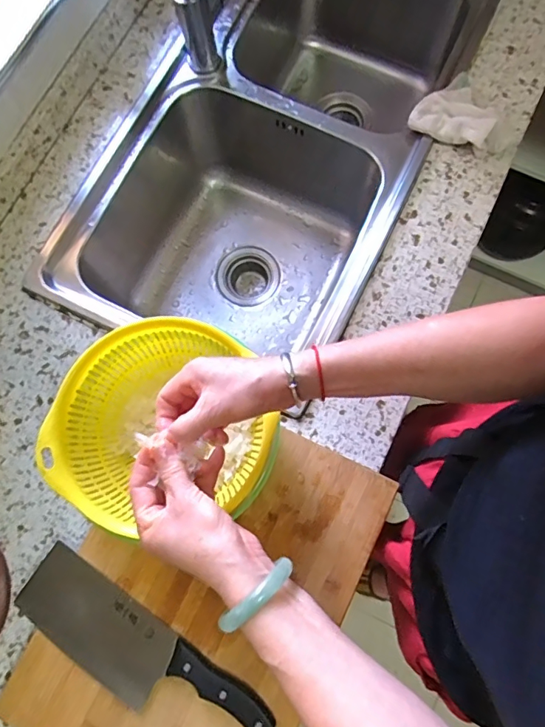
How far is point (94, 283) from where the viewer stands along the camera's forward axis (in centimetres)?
66.1

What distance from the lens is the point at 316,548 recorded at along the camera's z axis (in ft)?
1.732

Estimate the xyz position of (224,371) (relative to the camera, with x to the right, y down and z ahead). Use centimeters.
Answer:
(-3.8, 0.6, 39.4)

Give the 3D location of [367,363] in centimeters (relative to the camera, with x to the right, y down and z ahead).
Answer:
(7.4, 0.0, 37.1)

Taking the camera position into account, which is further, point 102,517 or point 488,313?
point 102,517

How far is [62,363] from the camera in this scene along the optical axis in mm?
614

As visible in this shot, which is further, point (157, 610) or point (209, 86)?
point (209, 86)

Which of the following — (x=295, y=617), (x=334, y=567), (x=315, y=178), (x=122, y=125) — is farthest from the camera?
(x=315, y=178)

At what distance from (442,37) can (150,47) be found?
470mm

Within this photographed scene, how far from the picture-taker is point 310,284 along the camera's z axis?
842mm

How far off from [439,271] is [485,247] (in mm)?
812

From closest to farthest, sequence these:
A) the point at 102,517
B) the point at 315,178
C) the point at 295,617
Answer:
the point at 295,617, the point at 102,517, the point at 315,178

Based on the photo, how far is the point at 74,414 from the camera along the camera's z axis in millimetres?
509

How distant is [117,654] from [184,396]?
0.302 metres

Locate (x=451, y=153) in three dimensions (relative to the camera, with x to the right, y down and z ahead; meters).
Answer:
(0.246, -0.287, 0.653)

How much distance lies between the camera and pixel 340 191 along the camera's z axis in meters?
0.794

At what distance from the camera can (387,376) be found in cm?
37.3

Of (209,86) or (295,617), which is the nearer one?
(295,617)

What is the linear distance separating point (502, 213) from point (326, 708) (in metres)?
1.202

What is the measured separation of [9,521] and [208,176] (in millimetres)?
604

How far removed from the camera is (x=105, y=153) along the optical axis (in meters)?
0.683

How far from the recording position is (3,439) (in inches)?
23.56

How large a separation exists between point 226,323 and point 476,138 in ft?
1.536
